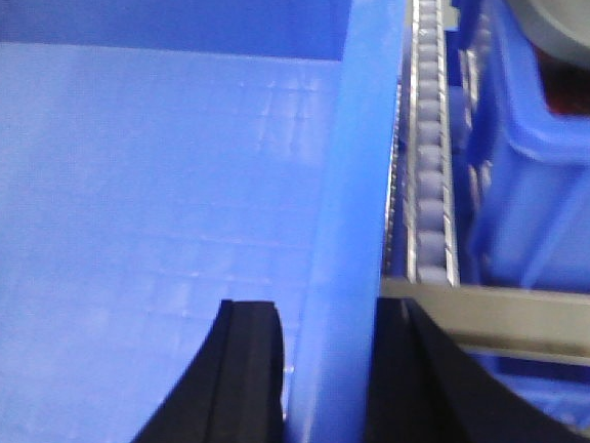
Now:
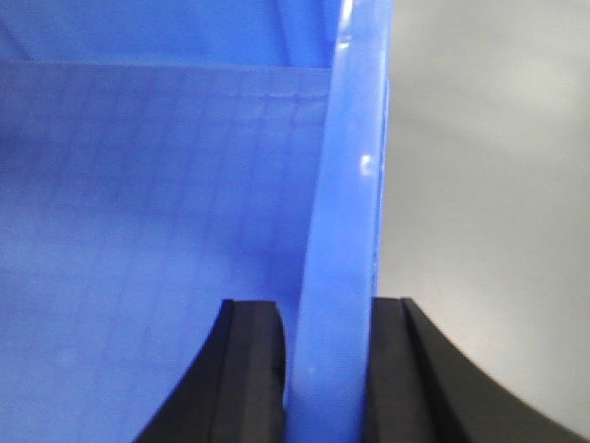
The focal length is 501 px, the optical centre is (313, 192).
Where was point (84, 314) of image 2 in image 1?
[112, 290]
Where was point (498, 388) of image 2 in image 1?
on the gripper
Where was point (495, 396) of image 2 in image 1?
on the gripper
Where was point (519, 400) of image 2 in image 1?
on the gripper
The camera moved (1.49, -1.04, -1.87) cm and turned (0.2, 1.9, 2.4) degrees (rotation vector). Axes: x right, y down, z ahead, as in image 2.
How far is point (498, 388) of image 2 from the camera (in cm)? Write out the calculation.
Match in image 1: it moves with the camera, so can't triangulate
Depth ≈ 7.8 cm
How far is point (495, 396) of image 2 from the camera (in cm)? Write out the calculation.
Match in image 1: it moves with the camera, so can't triangulate
Depth ≈ 7.5 cm
